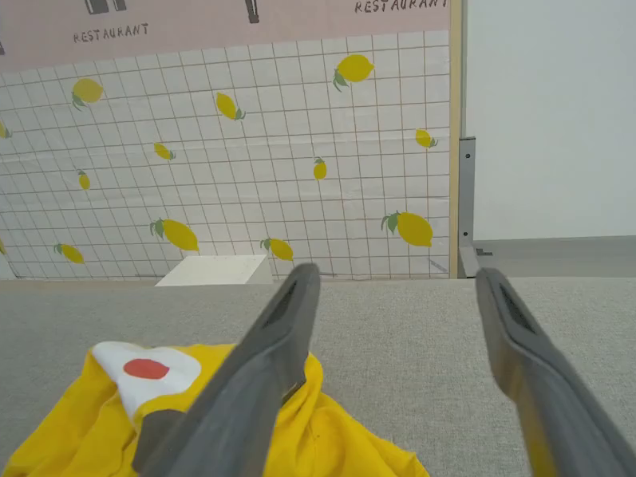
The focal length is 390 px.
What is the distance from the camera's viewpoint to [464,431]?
0.783ft

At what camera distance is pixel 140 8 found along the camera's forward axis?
0.811 m

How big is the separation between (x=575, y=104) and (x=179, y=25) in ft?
2.843

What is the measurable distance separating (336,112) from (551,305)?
58.5 centimetres

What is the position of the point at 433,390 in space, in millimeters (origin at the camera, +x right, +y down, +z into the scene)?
(83, 110, 272)

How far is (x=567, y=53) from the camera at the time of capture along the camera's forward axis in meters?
0.784

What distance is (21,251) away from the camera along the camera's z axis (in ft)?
3.882

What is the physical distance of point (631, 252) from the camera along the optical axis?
3.070ft

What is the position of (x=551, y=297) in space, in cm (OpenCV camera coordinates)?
(23.5, 6.0, 36.1)

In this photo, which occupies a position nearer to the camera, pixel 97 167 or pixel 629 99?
pixel 629 99

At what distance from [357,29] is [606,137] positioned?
0.637 metres

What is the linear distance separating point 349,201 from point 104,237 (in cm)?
65.3

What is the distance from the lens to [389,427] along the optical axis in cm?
25.2

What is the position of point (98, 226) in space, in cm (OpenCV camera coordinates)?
(-54.6, -3.1, 108.2)

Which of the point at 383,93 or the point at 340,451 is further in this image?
the point at 383,93

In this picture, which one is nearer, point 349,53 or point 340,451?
point 340,451

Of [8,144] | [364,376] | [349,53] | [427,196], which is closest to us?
[364,376]

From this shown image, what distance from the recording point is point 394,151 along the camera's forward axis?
2.638 ft

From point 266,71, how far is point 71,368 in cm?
63.1

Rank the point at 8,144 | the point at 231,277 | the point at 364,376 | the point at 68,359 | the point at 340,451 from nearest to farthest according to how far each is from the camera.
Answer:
the point at 340,451
the point at 364,376
the point at 68,359
the point at 231,277
the point at 8,144

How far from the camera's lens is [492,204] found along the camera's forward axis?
975 millimetres

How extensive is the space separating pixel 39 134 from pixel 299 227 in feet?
2.082

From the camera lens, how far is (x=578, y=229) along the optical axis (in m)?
0.943
